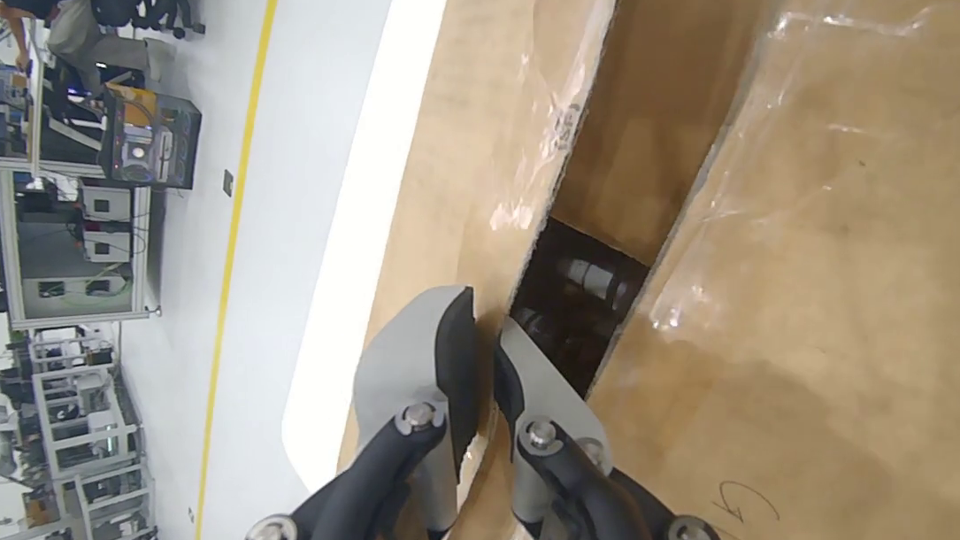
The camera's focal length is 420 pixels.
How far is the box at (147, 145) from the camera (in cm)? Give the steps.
Physical size ≈ 49.2 cm
Edge pixels: (142, 185), (154, 92)
Size in the image = sqrt((154 - 142)^2 + (185 - 92)^2) = 94 px
Distance = focal length * physical size / size in the image = 420 * 49.2 / 94 = 219.8 cm
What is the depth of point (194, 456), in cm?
285.1
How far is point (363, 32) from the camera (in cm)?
136.1
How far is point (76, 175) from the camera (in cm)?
225.4
